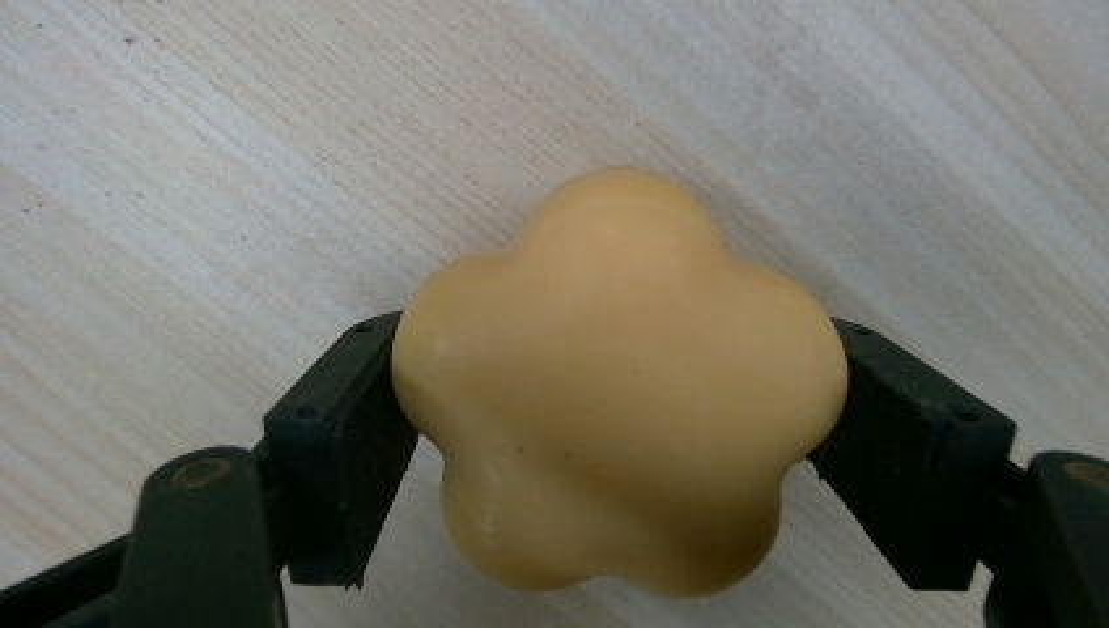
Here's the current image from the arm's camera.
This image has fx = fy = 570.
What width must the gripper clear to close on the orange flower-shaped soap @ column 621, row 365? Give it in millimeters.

57

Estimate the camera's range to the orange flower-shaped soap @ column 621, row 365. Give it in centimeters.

6.8

